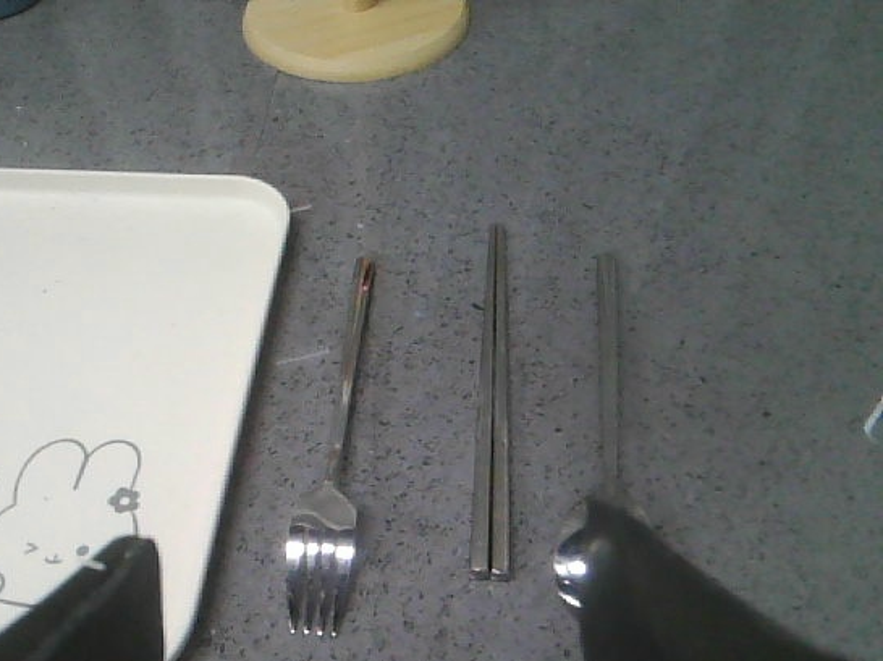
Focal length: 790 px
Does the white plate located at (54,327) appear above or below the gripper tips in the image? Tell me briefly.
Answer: In the image, the white plate located at (54,327) is above the gripper tips.
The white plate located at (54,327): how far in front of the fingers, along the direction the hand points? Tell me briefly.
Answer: 25.2cm more.
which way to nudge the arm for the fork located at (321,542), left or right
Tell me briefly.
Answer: Left, that's it.
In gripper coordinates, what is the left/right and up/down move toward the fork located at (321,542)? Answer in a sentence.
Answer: You'd move 1.9cm to the left and 9.1cm down.
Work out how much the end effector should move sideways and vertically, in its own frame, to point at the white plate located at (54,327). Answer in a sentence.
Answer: You'd move 14.6cm to the left and 4.0cm down.
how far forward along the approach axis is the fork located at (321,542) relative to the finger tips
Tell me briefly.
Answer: Around 15.3cm forward.
